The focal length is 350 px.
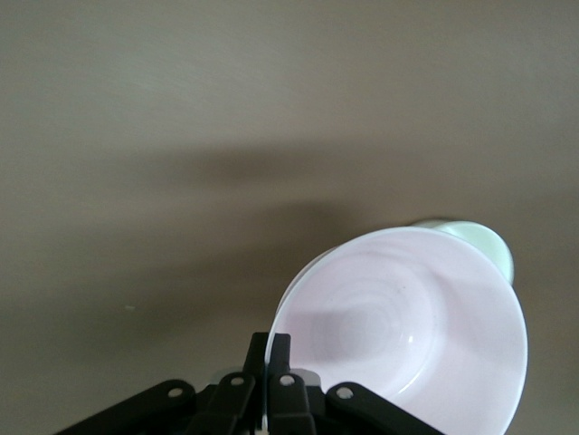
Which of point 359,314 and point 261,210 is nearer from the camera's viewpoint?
point 359,314

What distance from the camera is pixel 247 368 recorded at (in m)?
0.128

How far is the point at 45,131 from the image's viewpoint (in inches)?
10.13

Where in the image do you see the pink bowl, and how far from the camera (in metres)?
(407, 336), 0.192 metres

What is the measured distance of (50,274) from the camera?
287mm

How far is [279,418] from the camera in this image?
0.091 meters

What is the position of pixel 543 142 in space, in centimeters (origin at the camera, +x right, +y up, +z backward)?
(24.2, 7.6, -33.4)

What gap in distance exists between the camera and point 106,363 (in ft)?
1.043

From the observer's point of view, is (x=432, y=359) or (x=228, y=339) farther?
(x=228, y=339)

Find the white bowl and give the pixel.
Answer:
(479,240)

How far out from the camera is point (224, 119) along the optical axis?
27.7 centimetres

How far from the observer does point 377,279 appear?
0.187 metres

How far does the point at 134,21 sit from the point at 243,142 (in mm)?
114

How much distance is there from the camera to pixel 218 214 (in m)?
0.298

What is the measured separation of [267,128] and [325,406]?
0.223 metres

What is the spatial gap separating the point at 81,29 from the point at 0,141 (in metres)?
0.101

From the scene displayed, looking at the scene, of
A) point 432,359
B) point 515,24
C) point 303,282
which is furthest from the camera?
point 515,24

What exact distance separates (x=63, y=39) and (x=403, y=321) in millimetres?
291

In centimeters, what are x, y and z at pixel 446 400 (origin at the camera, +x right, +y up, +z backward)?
(7.7, -8.9, -17.4)
